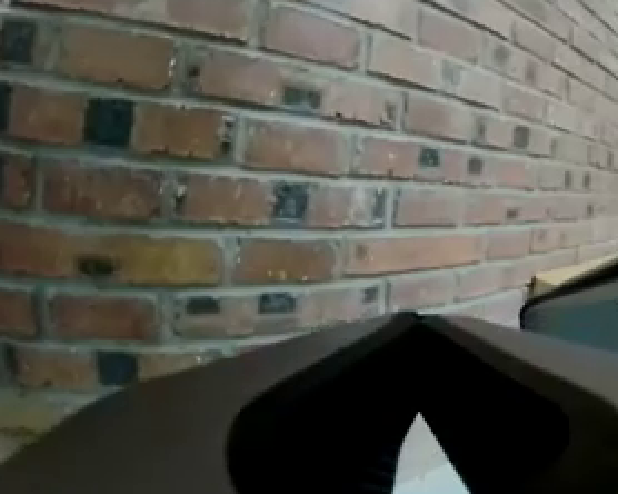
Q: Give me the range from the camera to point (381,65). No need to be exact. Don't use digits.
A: thirty-four centimetres
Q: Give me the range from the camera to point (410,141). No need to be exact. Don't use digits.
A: thirty-eight centimetres
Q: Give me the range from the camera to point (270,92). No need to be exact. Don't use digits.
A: thirty-two centimetres
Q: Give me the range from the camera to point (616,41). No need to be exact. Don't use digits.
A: forty-seven centimetres
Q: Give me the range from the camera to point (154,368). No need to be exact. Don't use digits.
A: thirty-six centimetres
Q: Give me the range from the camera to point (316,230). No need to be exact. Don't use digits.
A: thirty-seven centimetres
